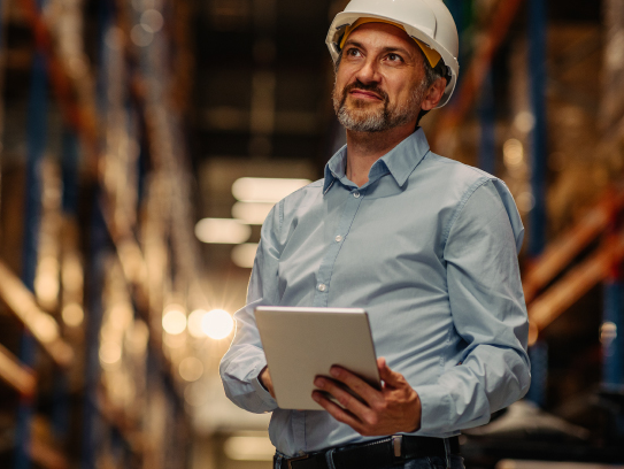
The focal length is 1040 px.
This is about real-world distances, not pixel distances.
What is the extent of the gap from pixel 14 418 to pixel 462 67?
4990mm

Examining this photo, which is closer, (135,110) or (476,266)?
(476,266)

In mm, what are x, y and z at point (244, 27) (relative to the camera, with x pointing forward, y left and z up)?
(18570, 1210, 3701)

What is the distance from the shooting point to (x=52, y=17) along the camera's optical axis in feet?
25.4

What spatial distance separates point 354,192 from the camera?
220cm

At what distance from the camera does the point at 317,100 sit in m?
20.1

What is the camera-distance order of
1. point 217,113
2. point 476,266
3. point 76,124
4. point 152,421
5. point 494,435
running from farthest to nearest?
point 217,113 → point 152,421 → point 76,124 → point 494,435 → point 476,266

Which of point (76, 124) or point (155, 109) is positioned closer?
point (76, 124)

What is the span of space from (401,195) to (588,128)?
538 centimetres

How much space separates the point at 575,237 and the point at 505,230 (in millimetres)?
4614

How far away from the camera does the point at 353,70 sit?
7.22ft

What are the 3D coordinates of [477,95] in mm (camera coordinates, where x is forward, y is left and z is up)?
(8961, -1423, 1191)

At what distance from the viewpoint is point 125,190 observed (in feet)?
39.0

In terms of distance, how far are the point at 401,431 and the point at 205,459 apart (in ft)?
80.7

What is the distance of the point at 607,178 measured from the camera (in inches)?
230

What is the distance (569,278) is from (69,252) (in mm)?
4581

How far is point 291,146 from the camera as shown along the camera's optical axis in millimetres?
21529

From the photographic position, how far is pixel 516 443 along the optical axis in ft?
12.5

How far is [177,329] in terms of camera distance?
19371 millimetres

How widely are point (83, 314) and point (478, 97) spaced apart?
4.42 m

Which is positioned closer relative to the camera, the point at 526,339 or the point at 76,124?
the point at 526,339

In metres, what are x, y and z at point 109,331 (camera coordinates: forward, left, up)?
(10.96, 2.12, -1.02)

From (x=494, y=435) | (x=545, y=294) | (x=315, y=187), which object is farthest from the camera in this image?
(x=545, y=294)
